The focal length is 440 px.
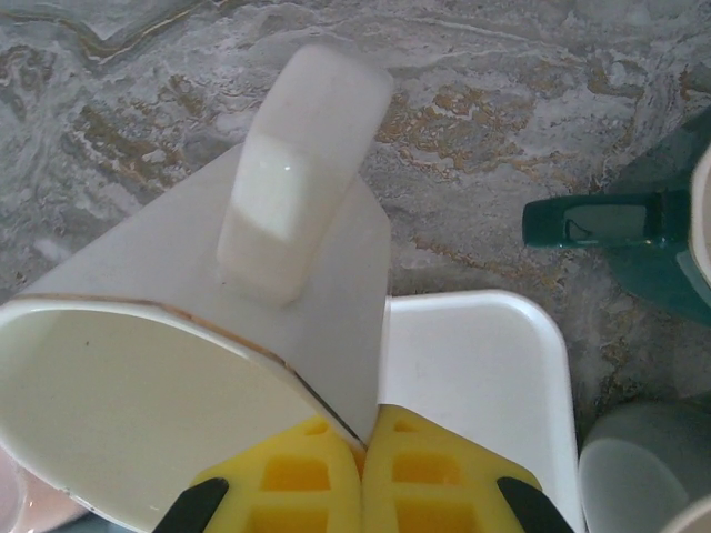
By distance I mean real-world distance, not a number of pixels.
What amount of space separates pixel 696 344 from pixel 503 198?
0.374 feet

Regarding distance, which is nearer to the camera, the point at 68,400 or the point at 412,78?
the point at 68,400

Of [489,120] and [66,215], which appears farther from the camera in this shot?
[66,215]

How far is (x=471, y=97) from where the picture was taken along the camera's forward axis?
224 millimetres

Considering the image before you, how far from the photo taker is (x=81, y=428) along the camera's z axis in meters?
0.104

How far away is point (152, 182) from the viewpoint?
268 mm

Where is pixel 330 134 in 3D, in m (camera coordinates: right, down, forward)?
(-0.004, -0.020, 0.065)

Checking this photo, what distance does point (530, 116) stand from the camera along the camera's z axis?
218mm

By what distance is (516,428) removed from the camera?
22.1 cm

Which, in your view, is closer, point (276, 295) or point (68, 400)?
point (276, 295)

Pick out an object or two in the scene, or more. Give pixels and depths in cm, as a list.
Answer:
- cream mug [300, 211]: 6.5 cm

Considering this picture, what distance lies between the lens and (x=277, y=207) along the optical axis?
2.57 inches

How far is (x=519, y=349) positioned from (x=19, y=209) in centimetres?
33.0

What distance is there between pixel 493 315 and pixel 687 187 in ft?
0.400

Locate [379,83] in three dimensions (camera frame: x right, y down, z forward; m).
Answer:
(0.004, -0.031, 0.074)

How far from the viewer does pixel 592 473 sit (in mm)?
177

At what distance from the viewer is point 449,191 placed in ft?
0.748

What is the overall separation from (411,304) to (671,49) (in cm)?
17.3
